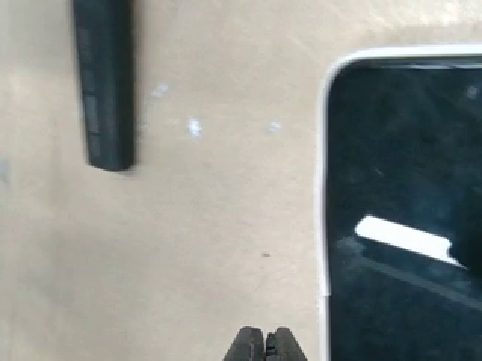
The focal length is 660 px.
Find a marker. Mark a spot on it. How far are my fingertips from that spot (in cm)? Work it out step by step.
Where the fingertips would meet: at (265, 340), depth: about 15.0 cm
Marker: at (106, 82), depth: about 24.2 cm
Ahead = object depth - fingertip depth = 24.2 - 15.0 = 9.2 cm
Right of the fingertips: about -6.0 cm
Down from the fingertips: about -8.6 cm
Straight-line distance = sqrt(ahead^2 + right^2 + down^2) = sqrt(9.2^2 + (-6.0)^2 + (-8.6)^2) = 13.9 cm
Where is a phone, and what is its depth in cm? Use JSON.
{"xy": [470, 127], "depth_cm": 15.3}
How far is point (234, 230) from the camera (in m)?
0.234
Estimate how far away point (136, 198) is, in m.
0.268
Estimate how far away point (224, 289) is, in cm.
24.6
